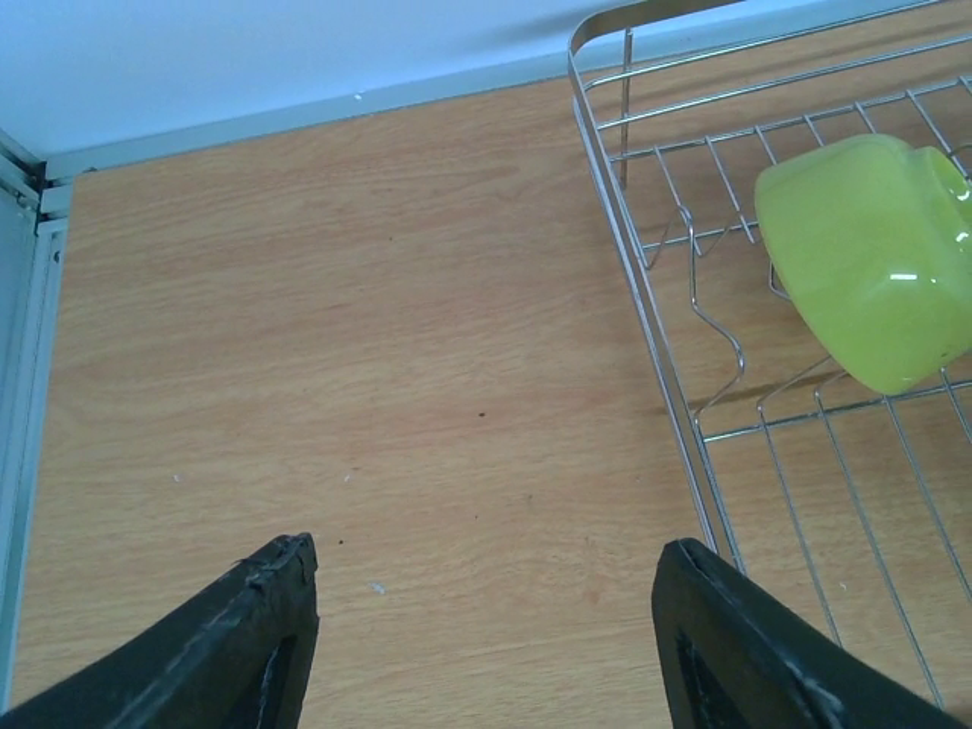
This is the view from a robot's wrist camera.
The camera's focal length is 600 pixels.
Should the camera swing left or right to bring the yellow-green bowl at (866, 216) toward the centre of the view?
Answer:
Right.
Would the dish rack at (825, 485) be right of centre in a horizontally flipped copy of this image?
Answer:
No.
